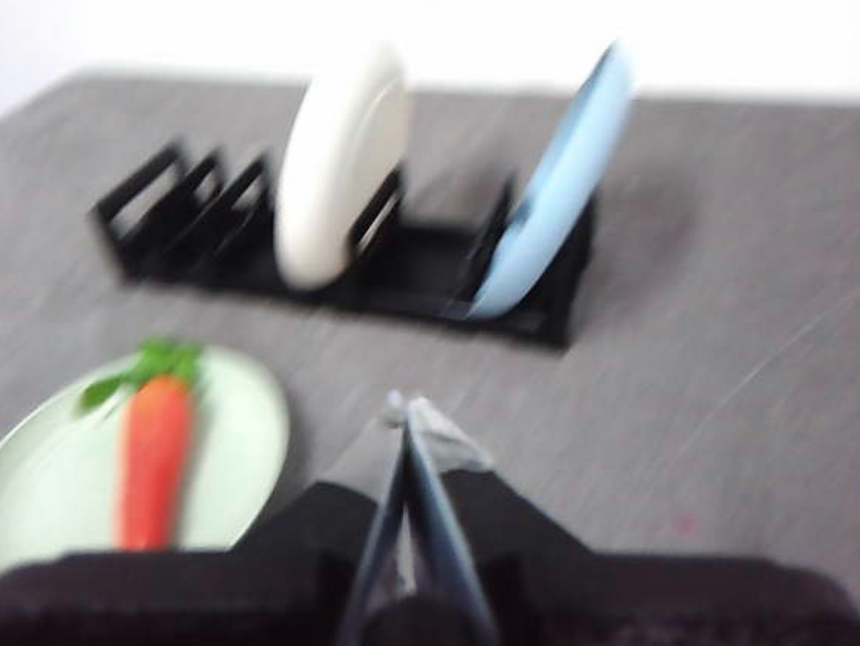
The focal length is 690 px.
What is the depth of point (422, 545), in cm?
10.6
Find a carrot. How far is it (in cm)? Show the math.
Pixel: (158, 416)
Opposite edges: (121, 458), (183, 467)
Apparent size = sqrt((183 - 121)^2 + (467 - 458)^2) = 63 px
Physical size ≈ 3.7 cm
Distance = focal length * physical size / apparent size = 690 * 3.7 / 63 = 40.5 cm
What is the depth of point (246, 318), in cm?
56.2
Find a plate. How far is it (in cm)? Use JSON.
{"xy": [39, 500], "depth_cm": 44.6}
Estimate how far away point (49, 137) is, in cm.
89.4
